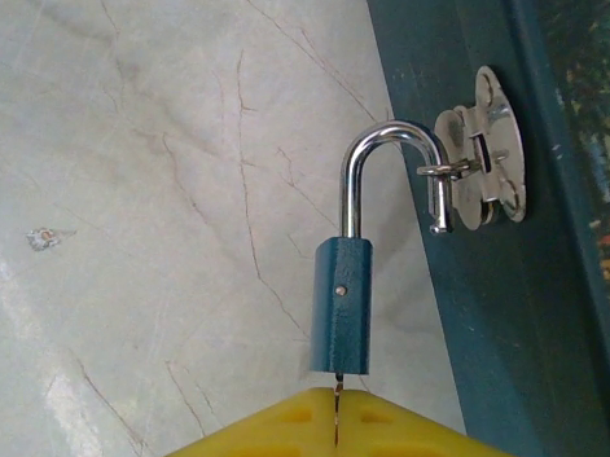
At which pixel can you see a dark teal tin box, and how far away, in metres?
(529, 342), 0.080 metres

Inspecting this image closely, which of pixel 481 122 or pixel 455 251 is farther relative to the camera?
pixel 455 251

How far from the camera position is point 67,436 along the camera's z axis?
5.03 inches

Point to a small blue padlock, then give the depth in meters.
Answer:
(342,307), 0.091 meters

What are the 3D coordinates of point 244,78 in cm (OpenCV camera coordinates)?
(-1.6, -4.0, 13.7)

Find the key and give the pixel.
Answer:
[338, 383]

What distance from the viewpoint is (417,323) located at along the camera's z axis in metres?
0.133

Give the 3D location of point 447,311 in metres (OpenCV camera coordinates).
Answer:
(0.036, 0.021, 0.126)

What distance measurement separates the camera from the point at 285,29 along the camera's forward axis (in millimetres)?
139

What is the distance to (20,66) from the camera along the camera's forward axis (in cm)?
13.5

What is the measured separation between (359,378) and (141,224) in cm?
6.9

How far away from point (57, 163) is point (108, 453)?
74mm

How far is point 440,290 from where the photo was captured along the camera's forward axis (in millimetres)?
128

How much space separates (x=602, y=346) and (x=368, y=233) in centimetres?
7.8

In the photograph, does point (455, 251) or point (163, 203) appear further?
point (163, 203)

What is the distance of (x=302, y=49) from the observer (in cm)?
13.8

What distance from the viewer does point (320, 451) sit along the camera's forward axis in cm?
7.0

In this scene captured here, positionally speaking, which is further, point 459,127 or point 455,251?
point 455,251

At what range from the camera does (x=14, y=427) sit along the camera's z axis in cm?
12.8

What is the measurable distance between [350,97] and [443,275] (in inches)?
2.12
